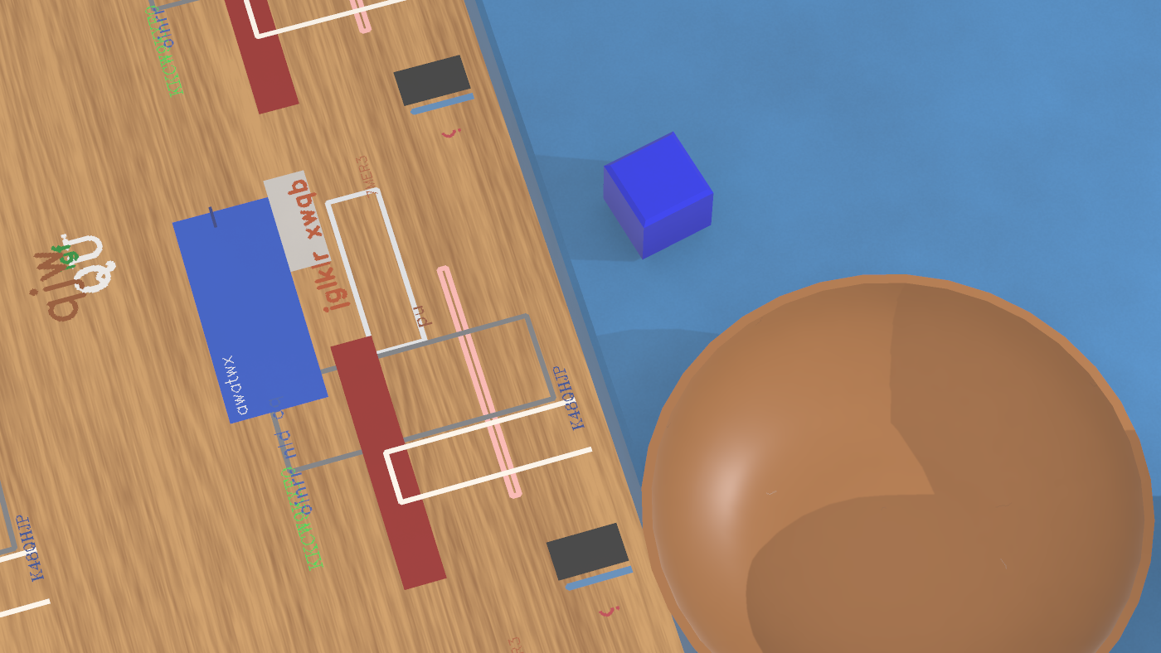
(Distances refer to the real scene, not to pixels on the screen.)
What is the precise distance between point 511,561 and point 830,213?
697 millimetres

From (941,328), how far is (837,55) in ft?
0.38

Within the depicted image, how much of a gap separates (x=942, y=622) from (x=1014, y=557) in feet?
0.10

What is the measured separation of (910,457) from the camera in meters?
1.12

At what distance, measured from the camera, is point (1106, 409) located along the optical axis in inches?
42.88

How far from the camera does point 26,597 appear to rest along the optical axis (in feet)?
5.96

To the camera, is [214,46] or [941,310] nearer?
[941,310]

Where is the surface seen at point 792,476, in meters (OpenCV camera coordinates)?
(0.066, 0.047, 1.113)

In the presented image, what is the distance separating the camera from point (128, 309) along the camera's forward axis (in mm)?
1886

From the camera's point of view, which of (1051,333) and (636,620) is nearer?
(1051,333)

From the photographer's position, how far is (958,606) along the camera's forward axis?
3.594 feet

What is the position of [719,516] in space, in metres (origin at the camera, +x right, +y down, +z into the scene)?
(0.043, 0.058, 1.101)

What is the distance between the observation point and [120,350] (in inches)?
73.87

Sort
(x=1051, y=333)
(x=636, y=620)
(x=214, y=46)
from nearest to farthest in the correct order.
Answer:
(x=1051, y=333) < (x=636, y=620) < (x=214, y=46)

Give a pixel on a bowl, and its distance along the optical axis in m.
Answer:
[896, 481], 1.113 m

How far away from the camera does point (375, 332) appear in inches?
74.05

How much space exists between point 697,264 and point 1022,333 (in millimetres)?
111

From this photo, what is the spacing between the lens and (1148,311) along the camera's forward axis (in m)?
1.14
